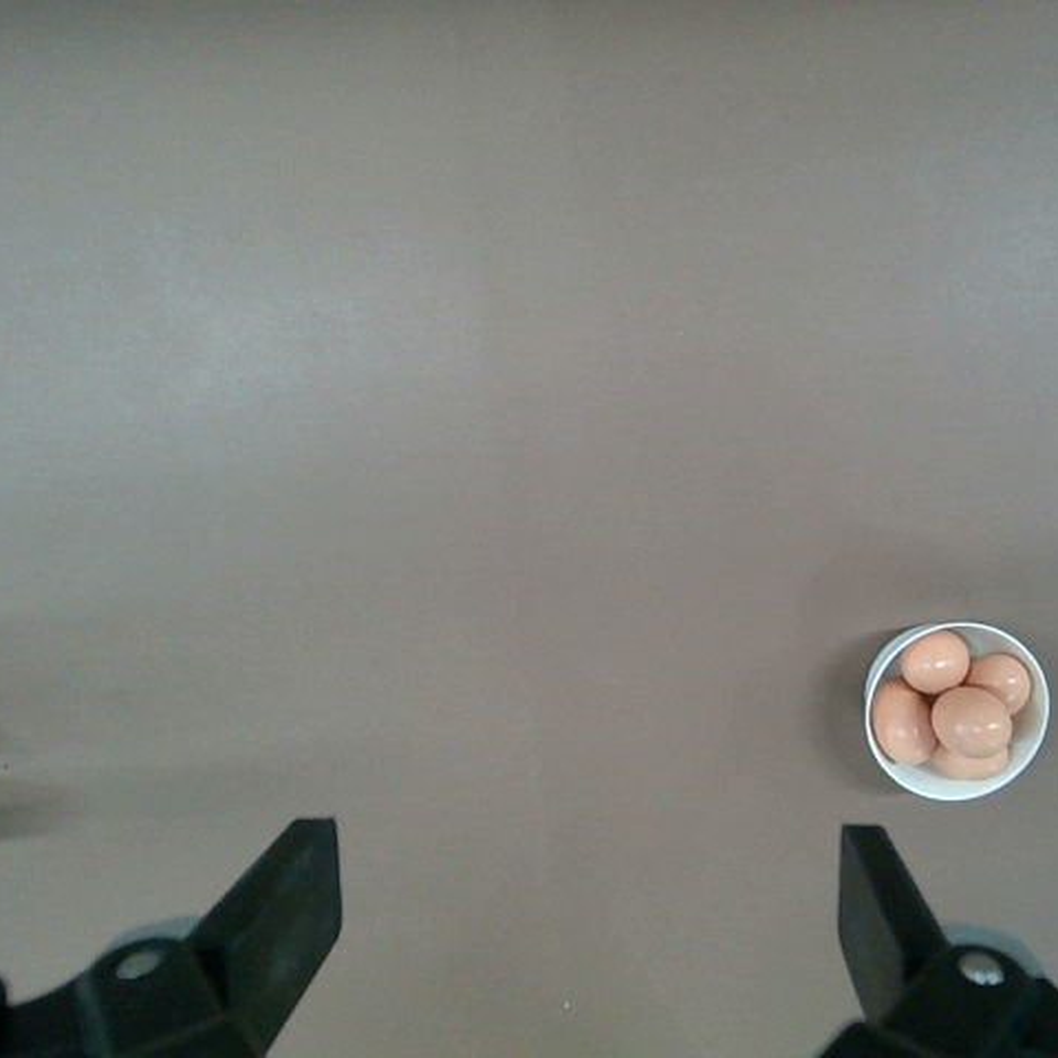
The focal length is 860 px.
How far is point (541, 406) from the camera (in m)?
0.55
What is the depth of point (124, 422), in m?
0.55
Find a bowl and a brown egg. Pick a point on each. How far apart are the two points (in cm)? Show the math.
Bowl: at (924, 781), depth ≈ 54.9 cm
Brown egg: at (904, 732), depth ≈ 53.6 cm
Gap in the image plane ≈ 3.9 cm
Depth gap = 54.9 - 53.6 = 1.3 cm
Total distance = √(gap in the image plane² + depth gap²) = √(3.9² + 1.3²) = 4.1 cm
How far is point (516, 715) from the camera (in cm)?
58.2
